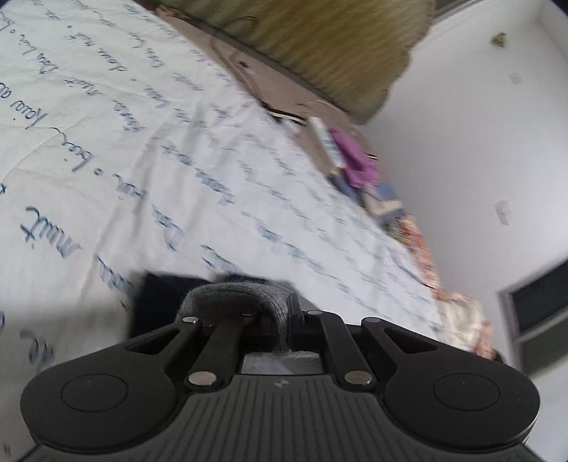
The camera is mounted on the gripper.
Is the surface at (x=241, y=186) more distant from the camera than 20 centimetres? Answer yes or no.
yes
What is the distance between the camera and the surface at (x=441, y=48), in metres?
1.260 metres
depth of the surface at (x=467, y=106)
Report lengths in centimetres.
145.6 centimetres
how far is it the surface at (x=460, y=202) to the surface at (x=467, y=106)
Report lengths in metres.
0.745 metres
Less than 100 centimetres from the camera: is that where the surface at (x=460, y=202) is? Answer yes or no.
no
